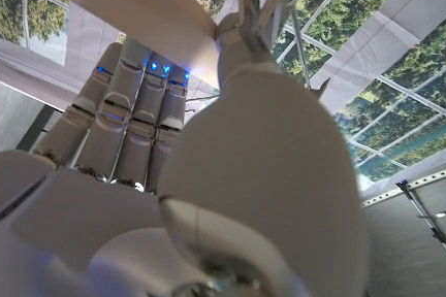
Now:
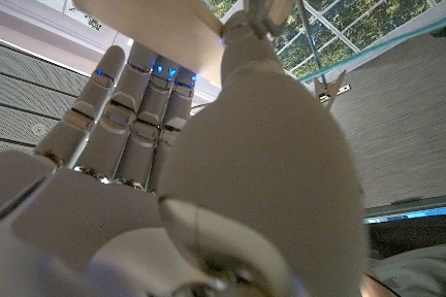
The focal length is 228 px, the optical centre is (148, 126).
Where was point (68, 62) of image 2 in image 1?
hidden
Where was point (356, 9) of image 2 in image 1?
out of view
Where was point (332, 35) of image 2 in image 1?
[435, 114]
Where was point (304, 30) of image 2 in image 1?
[393, 109]
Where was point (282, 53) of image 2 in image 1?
[367, 132]
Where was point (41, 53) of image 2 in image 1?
hidden
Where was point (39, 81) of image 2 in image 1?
hidden
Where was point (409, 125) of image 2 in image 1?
out of view
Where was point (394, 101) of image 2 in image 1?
out of view
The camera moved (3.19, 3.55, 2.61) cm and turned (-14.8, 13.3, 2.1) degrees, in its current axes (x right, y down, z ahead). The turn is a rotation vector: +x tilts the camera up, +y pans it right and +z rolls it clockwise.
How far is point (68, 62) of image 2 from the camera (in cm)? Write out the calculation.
In image 1: hidden, so can't triangulate
Depth: about 81.6 cm
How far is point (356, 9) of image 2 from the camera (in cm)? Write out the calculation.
In image 1: out of view, so can't triangulate
Depth: about 71.8 cm
